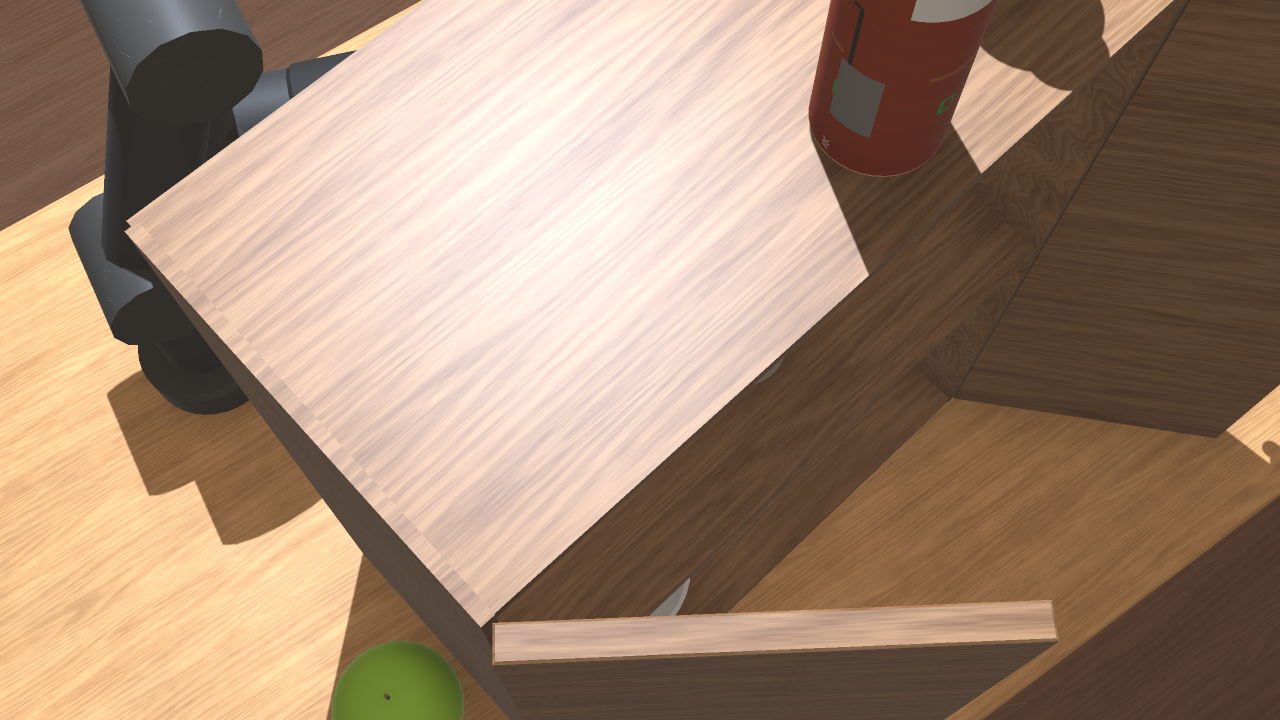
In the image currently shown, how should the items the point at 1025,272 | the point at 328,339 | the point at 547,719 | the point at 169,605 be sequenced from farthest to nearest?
the point at 169,605, the point at 1025,272, the point at 547,719, the point at 328,339

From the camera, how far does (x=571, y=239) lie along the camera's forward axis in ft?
1.694

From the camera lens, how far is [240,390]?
0.984 meters

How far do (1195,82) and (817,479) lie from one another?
0.431 meters

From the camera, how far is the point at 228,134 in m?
0.868

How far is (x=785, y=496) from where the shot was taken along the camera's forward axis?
0.975 m

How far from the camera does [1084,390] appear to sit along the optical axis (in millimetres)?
955

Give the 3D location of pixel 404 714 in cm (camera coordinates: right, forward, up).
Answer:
(-14.4, 85.0, -21.7)

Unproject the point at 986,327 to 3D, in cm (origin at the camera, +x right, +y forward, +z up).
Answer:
(22.1, 88.8, 2.1)

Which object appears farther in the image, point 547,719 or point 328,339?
point 547,719

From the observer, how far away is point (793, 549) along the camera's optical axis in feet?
3.171

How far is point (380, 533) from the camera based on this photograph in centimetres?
56.3

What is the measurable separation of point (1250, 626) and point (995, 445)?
798mm

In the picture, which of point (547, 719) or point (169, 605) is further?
point (169, 605)

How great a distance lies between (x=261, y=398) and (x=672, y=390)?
0.184 metres

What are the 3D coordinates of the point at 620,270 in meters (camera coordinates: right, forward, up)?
(-0.007, 0.512, 0.033)

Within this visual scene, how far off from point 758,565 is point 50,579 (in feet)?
1.602

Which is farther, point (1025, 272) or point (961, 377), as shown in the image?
point (961, 377)

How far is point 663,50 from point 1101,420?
1.897 feet

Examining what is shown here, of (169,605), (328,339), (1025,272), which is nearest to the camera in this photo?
(328,339)

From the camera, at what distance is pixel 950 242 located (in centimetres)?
78.3

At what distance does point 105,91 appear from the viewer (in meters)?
1.879

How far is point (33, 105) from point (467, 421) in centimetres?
161.6
